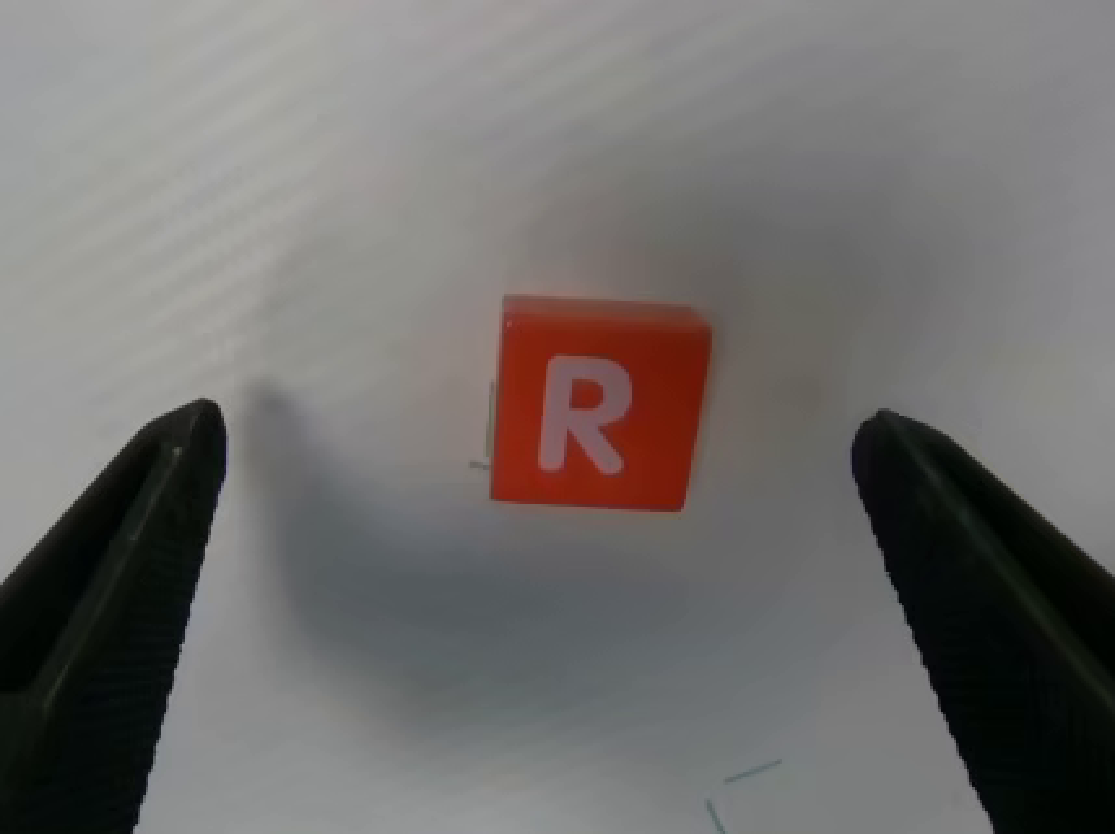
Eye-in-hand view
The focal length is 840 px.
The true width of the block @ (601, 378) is 1.1 in.
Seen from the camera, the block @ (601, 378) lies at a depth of 4.6 in.
